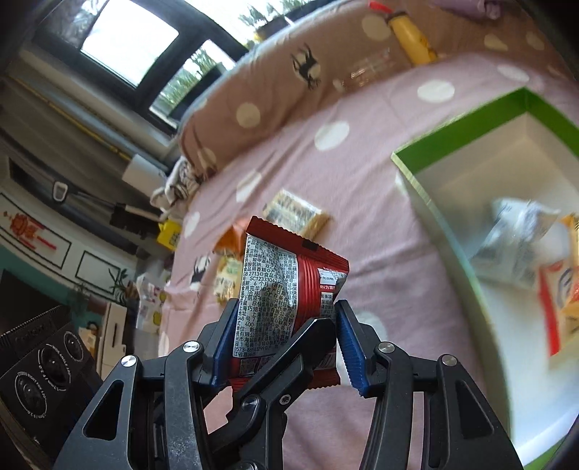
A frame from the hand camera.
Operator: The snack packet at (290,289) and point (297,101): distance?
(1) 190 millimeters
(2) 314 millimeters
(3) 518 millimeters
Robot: 3
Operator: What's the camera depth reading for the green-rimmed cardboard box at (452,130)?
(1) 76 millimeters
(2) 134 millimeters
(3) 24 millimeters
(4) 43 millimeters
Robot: 2
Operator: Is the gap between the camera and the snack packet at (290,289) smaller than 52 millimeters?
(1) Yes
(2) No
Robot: 2
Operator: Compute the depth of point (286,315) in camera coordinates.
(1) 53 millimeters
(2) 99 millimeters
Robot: 2
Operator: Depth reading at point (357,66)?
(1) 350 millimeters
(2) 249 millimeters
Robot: 1
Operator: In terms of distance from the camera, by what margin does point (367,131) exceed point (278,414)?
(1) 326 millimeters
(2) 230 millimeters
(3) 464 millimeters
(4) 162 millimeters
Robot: 2
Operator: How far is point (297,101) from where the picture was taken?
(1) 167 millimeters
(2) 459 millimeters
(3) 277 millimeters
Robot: 2
